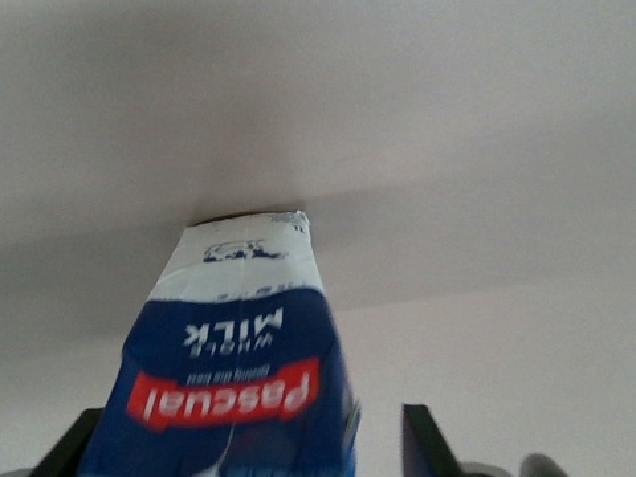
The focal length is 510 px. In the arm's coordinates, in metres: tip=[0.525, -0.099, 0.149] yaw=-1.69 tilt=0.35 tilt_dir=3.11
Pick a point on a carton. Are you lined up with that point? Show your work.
Carton: at (236, 402)
Going straight down, the gripper lands at: (259, 225)
Error right in the image ~ -0.004 m
Error up in the image ~ 0.029 m (as if seen from straight overhead; perspective puts the point's pixel below the landing spot)
Image right, in the arm's axes = (cos(yaw), sin(yaw)) = (cos(-1.69), sin(-1.69)) = (-0.119, -0.993)
Image up, in the arm's axes = (-sin(yaw), cos(yaw)) = (0.993, -0.119)
Move = error right * image right + error up * image up = -0.004 * (-0.119, -0.993) + 0.029 * (0.993, -0.119) = (0.029, 0.001) m
New position = tip + move = (0.525, -0.099) + (0.029, 0.001) = (0.554, -0.098) m
Distance to move = sqrt(0.029**2 + 0.001**2) = 0.029 m
Lined up (within 0.02 m)? 0.029 >= 0.02, so no
